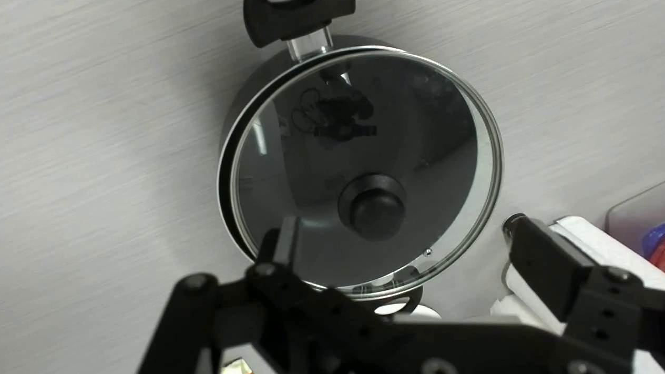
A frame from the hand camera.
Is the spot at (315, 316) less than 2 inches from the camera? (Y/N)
N
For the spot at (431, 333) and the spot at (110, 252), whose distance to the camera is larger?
Comparing the spot at (431, 333) with the spot at (110, 252), the object at greater depth is the spot at (110, 252).
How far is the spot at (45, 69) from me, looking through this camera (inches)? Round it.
The camera is separated from the spot at (45, 69) by 14 inches.
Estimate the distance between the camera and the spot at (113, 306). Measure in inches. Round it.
The spot at (113, 306) sits 20 inches from the camera.
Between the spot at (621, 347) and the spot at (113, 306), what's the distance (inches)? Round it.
The segment joining the spot at (621, 347) and the spot at (113, 306) has a length of 22 inches.
